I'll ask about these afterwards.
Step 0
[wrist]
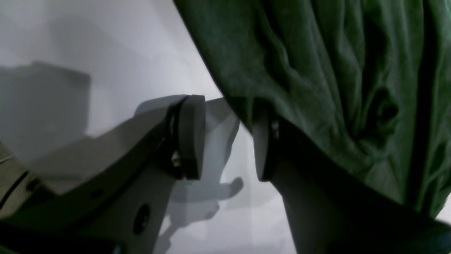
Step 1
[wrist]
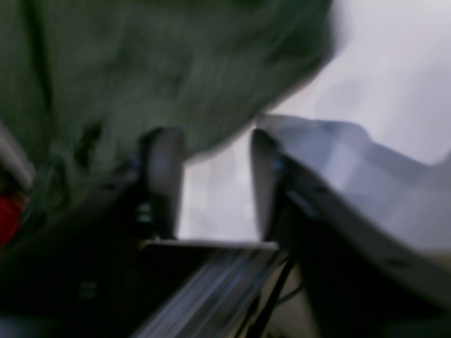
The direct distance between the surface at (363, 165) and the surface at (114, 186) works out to 0.115 metres.
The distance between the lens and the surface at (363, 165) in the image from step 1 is 0.130 metres.
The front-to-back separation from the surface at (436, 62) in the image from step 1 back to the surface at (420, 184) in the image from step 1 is 0.023 metres.
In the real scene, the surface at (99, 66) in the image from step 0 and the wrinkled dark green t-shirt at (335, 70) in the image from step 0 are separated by 0.139 metres, point to point.
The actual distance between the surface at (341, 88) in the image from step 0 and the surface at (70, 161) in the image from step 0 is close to 0.168 metres.
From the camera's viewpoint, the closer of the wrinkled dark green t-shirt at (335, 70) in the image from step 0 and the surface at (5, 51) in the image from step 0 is the surface at (5, 51) in the image from step 0.
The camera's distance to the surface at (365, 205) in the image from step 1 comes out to 0.139 metres.
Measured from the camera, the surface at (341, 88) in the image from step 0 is 0.136 metres away.
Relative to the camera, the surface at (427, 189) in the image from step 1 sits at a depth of 0.119 metres.
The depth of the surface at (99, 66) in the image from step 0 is 0.085 metres.
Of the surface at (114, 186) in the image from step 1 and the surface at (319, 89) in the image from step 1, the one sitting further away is the surface at (319, 89) in the image from step 1.
